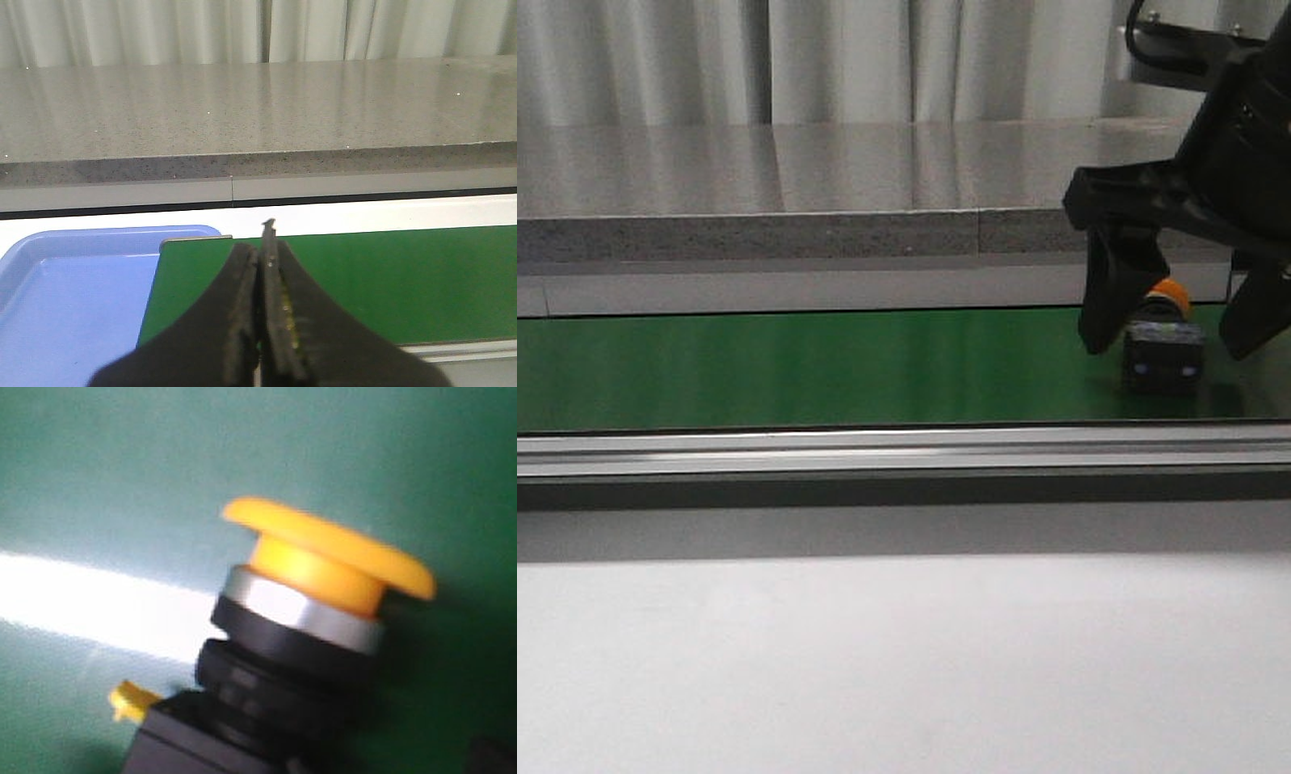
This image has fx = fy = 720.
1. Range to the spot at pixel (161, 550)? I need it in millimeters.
The depth is 151 millimeters.
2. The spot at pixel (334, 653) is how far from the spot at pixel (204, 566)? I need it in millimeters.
My estimate is 42 millimeters.
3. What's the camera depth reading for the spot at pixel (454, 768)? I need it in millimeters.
I'd say 140 millimeters.
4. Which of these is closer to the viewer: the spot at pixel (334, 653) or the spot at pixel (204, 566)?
It's the spot at pixel (334, 653).
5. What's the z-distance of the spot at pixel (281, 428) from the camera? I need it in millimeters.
Somewhere near 150 millimeters.
